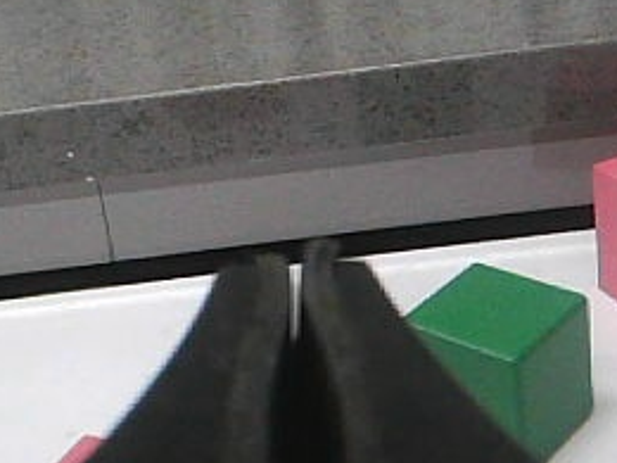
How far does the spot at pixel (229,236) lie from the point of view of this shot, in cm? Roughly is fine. I'd estimate 57 cm.
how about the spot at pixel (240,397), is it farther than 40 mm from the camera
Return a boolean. True
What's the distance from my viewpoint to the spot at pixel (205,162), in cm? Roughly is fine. About 55 cm.
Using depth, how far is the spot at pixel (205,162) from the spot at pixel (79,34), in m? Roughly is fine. Roughly 0.14 m.
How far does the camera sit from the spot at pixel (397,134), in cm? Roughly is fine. Around 54 cm.
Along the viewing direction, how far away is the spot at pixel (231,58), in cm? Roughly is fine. The camera is 56 cm from the spot at pixel (231,58).
